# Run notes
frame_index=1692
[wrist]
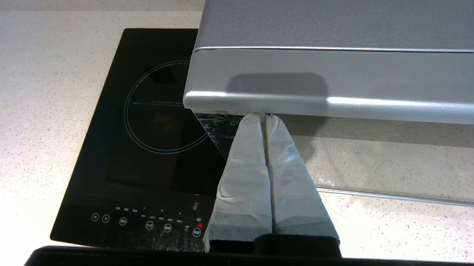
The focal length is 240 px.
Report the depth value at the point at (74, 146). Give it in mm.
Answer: 439 mm
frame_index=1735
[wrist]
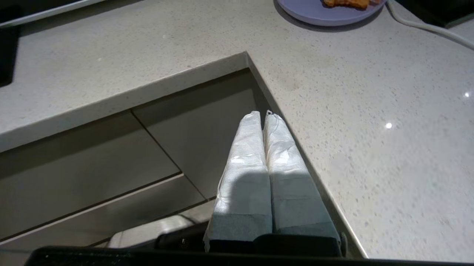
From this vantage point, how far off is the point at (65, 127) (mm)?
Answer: 380 mm
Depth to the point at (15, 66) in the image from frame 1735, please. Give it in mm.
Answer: 446 mm
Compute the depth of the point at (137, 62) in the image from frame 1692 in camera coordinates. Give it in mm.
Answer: 482 mm
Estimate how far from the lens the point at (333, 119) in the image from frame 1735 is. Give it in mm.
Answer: 305 mm
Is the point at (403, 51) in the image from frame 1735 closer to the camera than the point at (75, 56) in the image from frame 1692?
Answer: Yes
